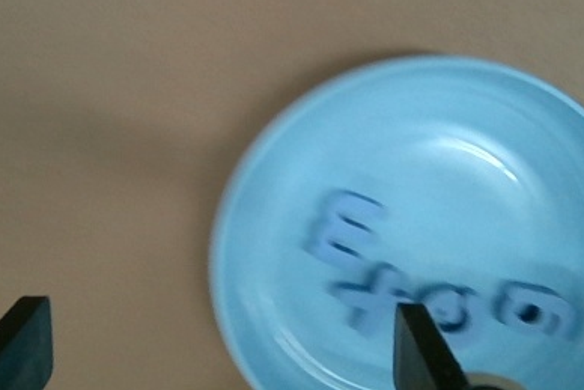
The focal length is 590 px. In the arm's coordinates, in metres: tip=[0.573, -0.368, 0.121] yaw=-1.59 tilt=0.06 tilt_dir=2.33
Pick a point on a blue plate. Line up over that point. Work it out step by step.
Blue plate: pixel (447, 184)
Going straight down, the gripper lands at: (248, 213)
Error right in the picture ~ 0.095 m
Error up in the picture ~ 0.010 m
Picture right, in the arm's axes = (cos(yaw), sin(yaw)) = (cos(-1.59), sin(-1.59)) = (-0.019, -1.000)
Picture up, in the arm's axes = (-sin(yaw), cos(yaw)) = (1.000, -0.019)
Move = error right * picture right + error up * picture up = 0.095 * (-0.019, -1.000) + 0.010 * (1.000, -0.019) = (0.008, -0.095) m
Goal = tip + move = (0.573, -0.368) + (0.008, -0.095) = (0.581, -0.463) m
Distance to move = sqrt(0.008**2 + (-0.095)**2) = 0.095 m
Lined up before the move (within 0.02 m)? 0.095 >= 0.02, so no
